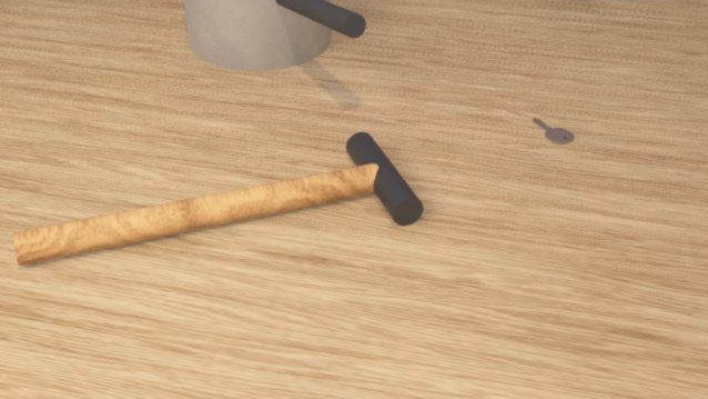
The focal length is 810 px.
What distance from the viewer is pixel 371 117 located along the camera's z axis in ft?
2.621

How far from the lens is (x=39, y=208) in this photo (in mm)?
667

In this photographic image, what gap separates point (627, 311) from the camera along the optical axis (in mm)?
576

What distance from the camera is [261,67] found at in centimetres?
87.7

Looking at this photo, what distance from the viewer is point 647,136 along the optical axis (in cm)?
77.7

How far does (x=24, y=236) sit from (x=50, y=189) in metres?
0.101

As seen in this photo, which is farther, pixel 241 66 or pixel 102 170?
pixel 241 66

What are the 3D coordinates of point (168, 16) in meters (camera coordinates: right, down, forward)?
(-0.232, -0.229, 1.000)

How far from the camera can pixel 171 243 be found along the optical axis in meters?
0.631

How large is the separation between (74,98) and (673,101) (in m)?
0.617

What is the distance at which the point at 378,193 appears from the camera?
0.666 metres

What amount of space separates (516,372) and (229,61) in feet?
1.638

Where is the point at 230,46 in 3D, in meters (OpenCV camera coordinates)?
(-0.134, -0.165, 0.865)

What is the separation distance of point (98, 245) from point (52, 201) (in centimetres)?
9.2

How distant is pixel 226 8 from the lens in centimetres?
83.9

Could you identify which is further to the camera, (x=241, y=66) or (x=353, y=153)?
(x=241, y=66)
